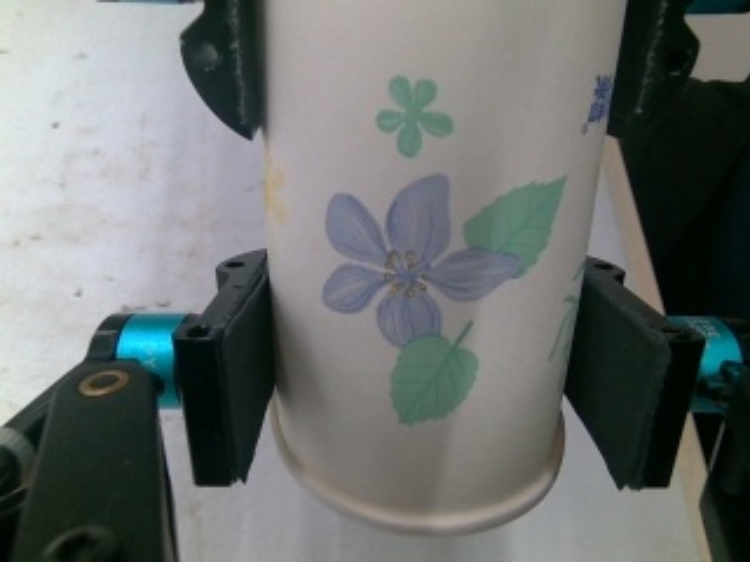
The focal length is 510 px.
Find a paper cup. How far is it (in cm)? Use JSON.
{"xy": [439, 99], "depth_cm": 5.5}
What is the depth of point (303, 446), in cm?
7.7
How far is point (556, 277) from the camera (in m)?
0.066
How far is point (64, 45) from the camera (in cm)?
20.2
